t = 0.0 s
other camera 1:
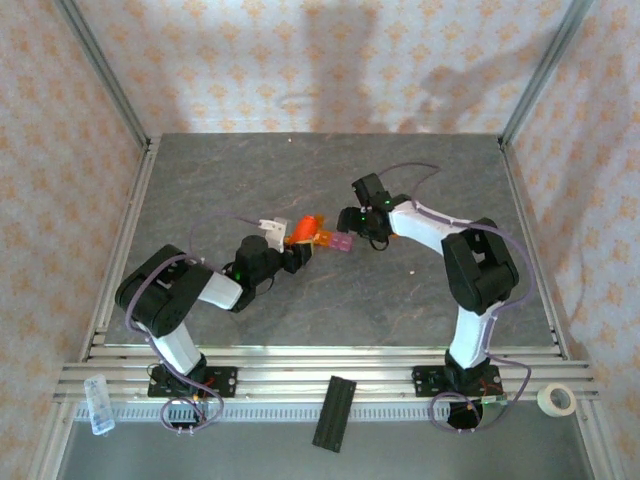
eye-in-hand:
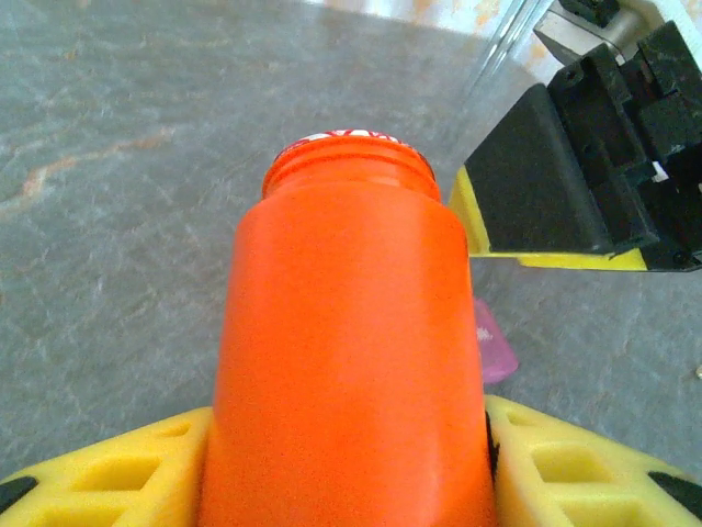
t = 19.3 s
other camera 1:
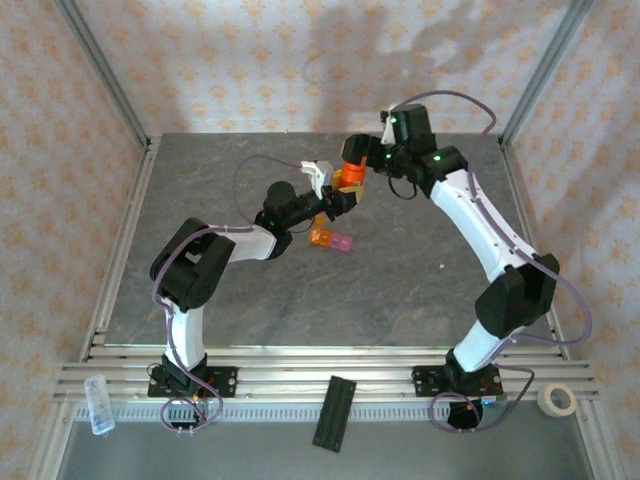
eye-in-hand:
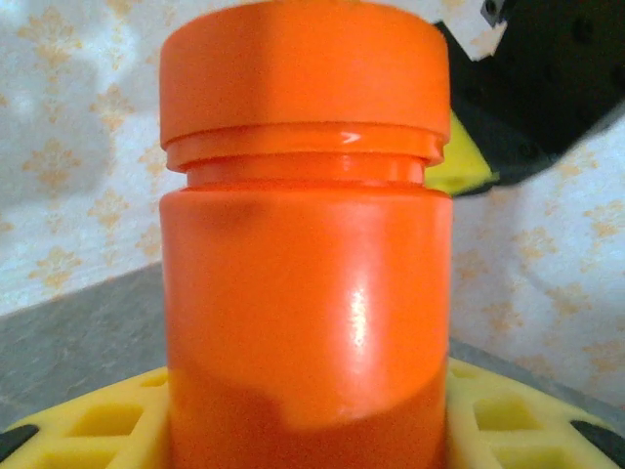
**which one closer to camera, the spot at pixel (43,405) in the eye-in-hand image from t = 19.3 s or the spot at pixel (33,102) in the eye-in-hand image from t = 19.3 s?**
The spot at pixel (43,405) in the eye-in-hand image from t = 19.3 s is closer.

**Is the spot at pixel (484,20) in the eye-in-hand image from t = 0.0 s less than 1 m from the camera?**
yes

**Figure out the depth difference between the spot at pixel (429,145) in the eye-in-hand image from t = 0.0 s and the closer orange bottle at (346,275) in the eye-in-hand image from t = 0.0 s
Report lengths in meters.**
It's 0.288 m farther away.

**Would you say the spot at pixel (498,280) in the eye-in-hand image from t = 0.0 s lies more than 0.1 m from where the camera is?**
yes

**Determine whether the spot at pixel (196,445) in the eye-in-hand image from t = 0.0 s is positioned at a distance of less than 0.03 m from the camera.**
no

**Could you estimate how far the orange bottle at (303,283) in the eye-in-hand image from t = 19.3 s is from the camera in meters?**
The camera is 0.050 m from the orange bottle at (303,283) in the eye-in-hand image from t = 19.3 s.

